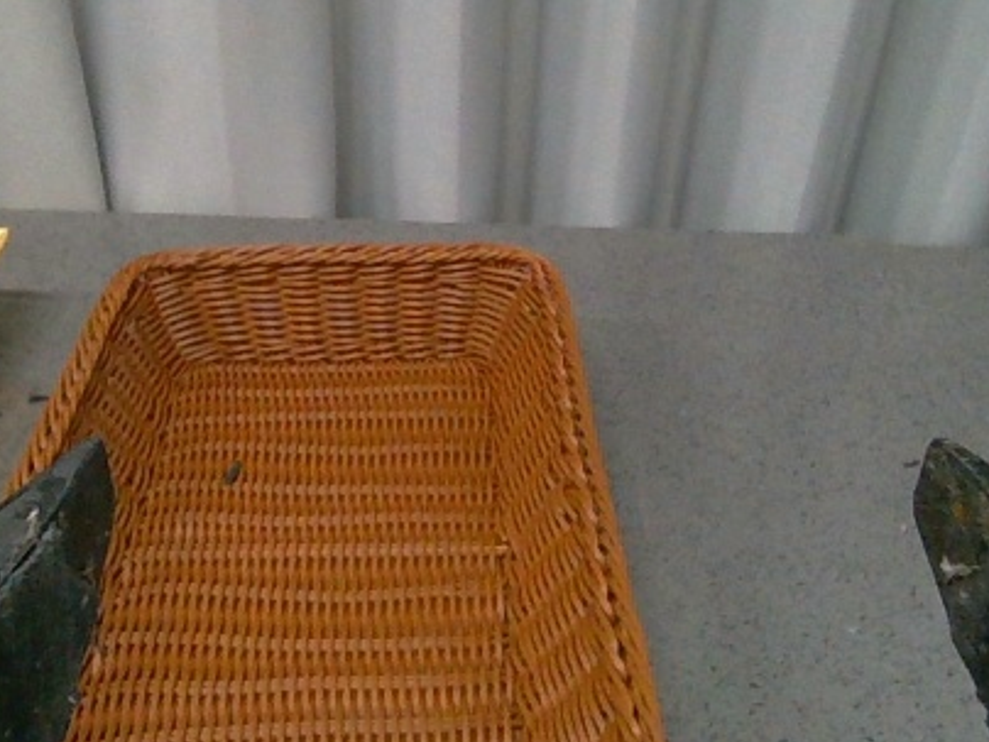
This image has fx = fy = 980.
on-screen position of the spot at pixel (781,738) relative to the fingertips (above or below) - below
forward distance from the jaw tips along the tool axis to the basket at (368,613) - 196 millimeters
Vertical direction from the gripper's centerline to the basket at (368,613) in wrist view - down
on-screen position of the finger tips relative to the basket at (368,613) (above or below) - above
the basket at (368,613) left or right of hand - left
